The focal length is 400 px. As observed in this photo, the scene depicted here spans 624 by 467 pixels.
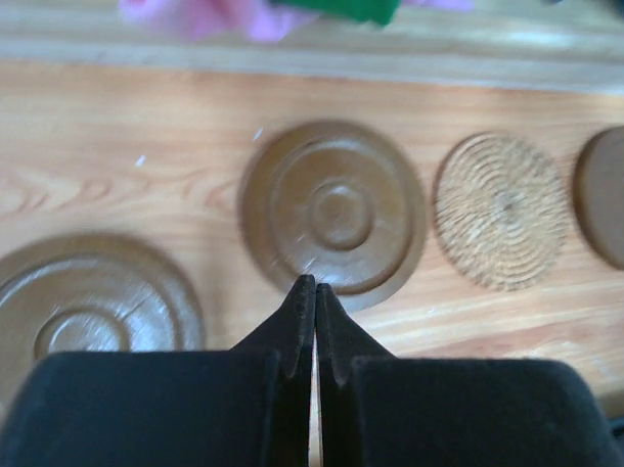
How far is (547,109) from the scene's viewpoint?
287mm

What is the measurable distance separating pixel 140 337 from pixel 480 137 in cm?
23.9

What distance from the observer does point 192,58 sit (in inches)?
8.26

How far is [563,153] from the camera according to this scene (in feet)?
0.945

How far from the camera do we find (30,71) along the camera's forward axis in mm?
200

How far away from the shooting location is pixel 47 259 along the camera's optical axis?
0.187 metres

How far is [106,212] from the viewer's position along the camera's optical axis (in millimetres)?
203

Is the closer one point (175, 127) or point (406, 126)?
point (175, 127)

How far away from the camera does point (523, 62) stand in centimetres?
24.3

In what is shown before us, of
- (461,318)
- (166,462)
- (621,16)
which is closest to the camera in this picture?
(166,462)

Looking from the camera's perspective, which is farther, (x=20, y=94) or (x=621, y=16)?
(x=621, y=16)

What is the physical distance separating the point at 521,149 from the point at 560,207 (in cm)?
5.0

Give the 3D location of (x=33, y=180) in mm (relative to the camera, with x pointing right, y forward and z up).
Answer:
(-137, 196, 26)

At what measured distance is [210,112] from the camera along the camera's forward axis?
22.2 cm

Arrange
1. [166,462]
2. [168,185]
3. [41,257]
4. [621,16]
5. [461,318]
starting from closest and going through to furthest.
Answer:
[166,462], [41,257], [168,185], [461,318], [621,16]

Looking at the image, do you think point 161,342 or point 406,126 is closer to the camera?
point 161,342

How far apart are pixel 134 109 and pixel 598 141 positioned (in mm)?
314

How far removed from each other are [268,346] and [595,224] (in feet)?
0.949

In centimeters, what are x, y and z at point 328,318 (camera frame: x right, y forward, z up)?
(0.4, 10.3, -2.2)

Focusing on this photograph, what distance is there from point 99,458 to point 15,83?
23.2 cm

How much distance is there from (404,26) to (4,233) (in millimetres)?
220

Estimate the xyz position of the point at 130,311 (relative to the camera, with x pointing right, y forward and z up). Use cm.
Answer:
(-8.8, 19.3, -3.8)

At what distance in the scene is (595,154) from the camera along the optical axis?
28.6 centimetres
